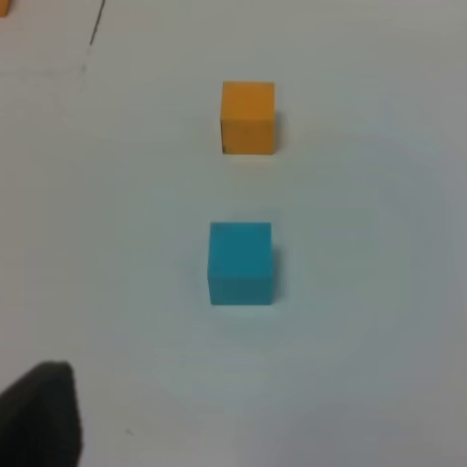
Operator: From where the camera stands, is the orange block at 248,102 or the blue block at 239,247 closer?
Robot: the blue block
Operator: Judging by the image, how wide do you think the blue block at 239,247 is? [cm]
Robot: 4.1 cm
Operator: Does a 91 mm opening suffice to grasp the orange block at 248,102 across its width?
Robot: yes
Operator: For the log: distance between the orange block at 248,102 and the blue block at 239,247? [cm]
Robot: 13.7 cm
